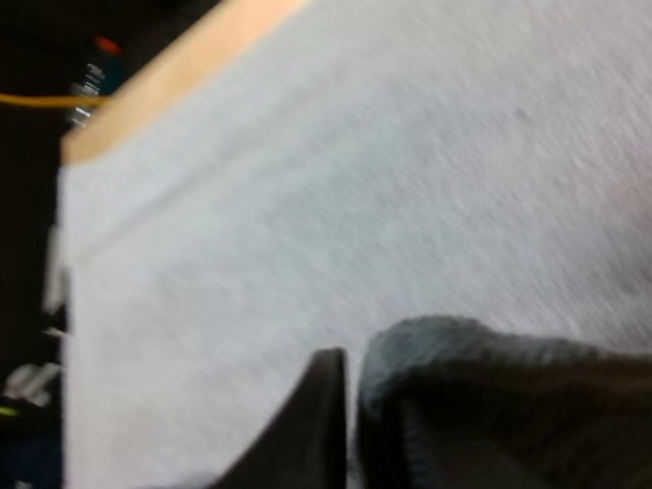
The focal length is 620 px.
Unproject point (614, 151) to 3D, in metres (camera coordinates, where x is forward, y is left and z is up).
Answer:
(0.269, -0.121, 0.044)

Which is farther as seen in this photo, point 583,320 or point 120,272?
point 120,272

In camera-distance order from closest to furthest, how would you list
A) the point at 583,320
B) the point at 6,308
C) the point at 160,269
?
the point at 583,320 → the point at 160,269 → the point at 6,308

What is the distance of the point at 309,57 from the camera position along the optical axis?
41.6 cm

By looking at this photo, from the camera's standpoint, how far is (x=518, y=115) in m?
0.300

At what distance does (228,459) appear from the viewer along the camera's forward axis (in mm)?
454

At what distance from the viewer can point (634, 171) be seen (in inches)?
10.34

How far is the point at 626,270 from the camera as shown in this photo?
0.856ft

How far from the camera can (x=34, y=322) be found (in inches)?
45.61

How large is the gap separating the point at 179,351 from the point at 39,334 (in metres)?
0.787

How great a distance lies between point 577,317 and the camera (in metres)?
0.272

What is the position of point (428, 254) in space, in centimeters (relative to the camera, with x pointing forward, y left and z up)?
(32.8, -5.0, 0.0)

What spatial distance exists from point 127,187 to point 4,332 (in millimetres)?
695

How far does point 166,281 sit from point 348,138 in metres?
0.234

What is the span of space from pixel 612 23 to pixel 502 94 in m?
0.056

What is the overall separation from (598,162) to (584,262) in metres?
0.044

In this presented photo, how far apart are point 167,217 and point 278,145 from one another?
155 mm

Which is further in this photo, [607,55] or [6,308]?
[6,308]

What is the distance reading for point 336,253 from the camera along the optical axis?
37.9 centimetres

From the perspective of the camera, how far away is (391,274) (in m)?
0.345

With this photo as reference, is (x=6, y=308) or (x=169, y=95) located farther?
(x=6, y=308)

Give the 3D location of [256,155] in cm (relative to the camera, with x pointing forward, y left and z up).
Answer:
(44.8, 5.6, 7.1)

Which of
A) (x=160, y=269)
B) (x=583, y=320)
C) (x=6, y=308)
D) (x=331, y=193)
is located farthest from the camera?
(x=6, y=308)
